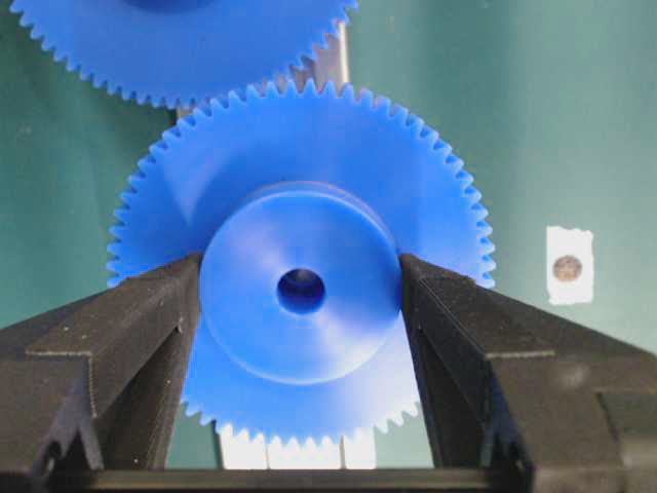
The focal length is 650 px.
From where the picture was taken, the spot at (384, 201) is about 172 mm away.
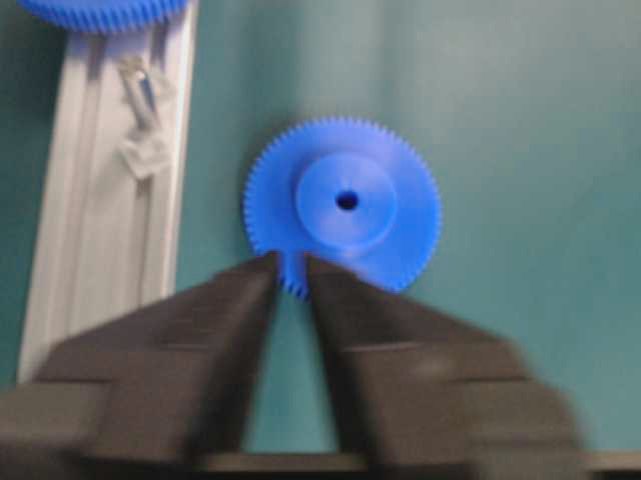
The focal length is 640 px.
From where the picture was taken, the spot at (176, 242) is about 314 mm away.
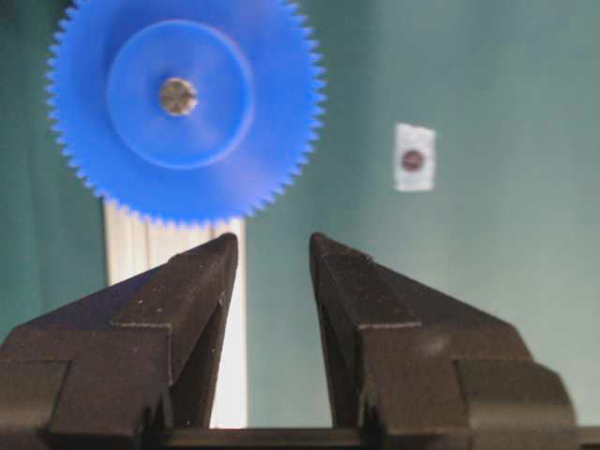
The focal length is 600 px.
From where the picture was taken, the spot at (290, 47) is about 210 mm away.
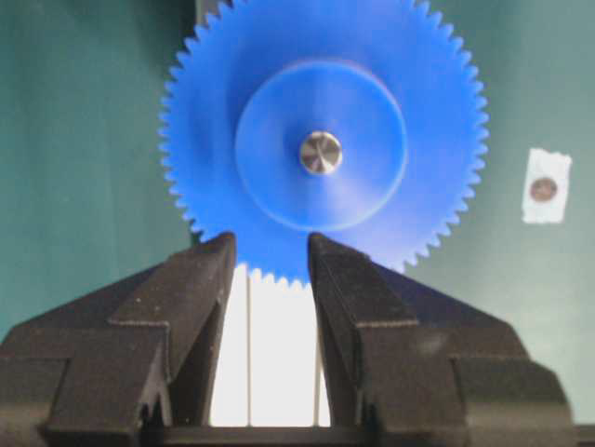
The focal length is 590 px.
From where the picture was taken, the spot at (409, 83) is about 171 mm away.
